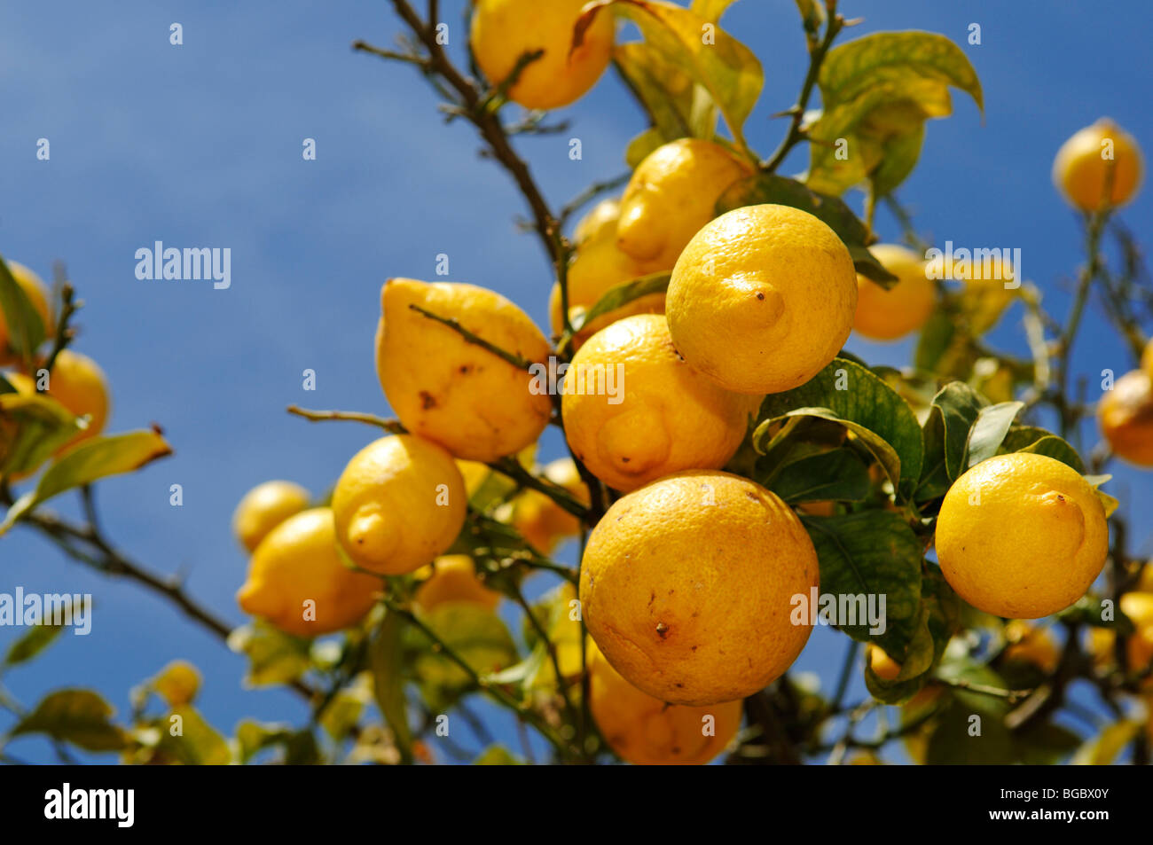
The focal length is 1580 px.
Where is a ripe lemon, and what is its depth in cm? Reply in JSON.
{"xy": [698, 588], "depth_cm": 47.4}
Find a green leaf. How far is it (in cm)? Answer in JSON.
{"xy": [815, 207], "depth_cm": 58.5}
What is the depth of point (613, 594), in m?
0.48
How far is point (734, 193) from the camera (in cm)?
57.8
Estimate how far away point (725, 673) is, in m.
0.48
